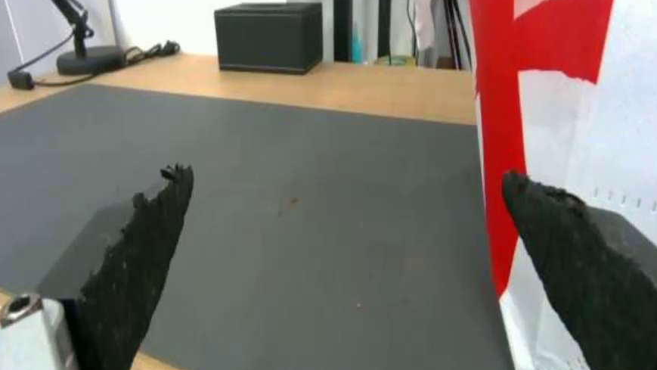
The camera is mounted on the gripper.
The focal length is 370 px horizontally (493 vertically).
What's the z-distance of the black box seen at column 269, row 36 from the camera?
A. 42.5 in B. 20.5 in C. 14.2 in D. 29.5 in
D. 29.5 in
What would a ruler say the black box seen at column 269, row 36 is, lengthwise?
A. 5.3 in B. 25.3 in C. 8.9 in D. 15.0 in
C. 8.9 in
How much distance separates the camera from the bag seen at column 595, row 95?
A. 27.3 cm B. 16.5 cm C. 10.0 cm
B. 16.5 cm
